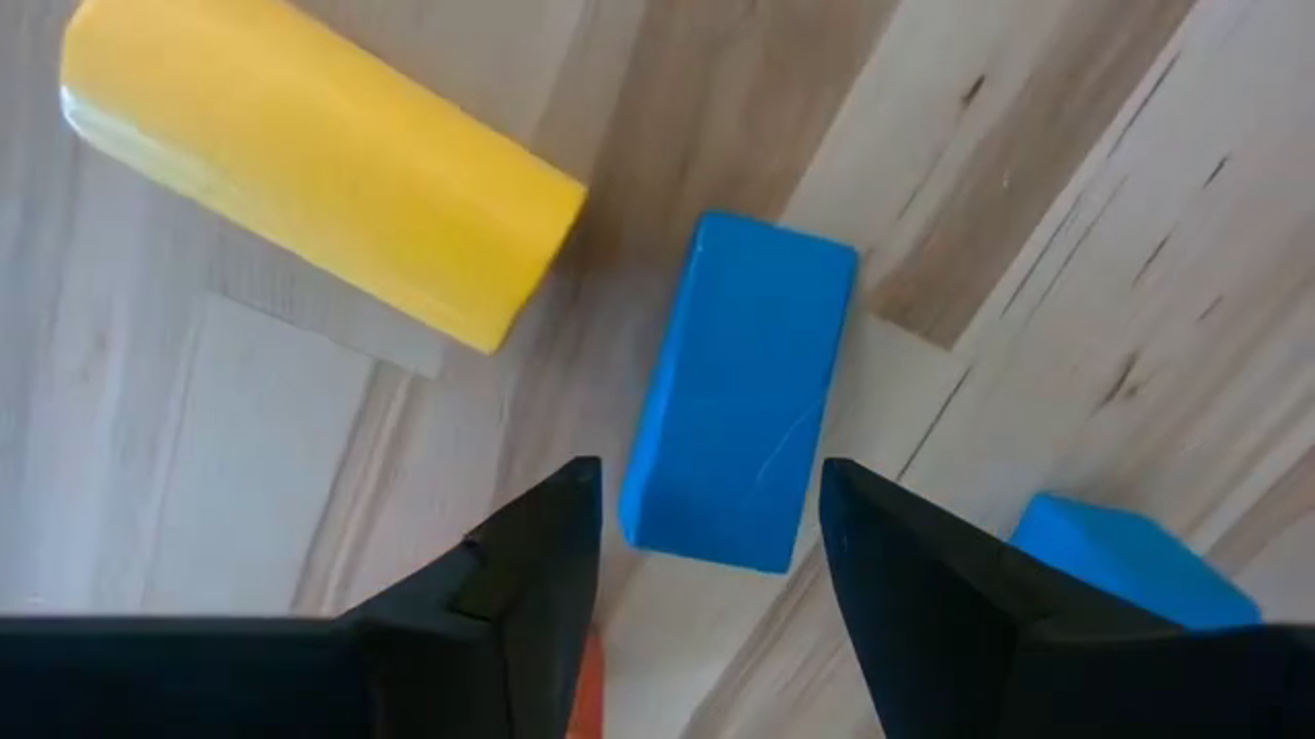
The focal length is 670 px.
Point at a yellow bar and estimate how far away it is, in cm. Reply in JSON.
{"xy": [220, 93], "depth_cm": 8.2}
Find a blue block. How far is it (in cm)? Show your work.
Location: (714, 489)
Endpoints: (698, 556), (776, 229)
Size in the image = √((776 − 698)² + (556 − 229)²) = 336 px
True size ≈ 5.7 cm
Distance = focal length × true size ÷ size in the image = 670 × 5.7 ÷ 336 = 11.4 cm
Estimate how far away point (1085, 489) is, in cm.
14.8
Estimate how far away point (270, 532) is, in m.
0.14
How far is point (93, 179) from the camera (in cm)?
10.8
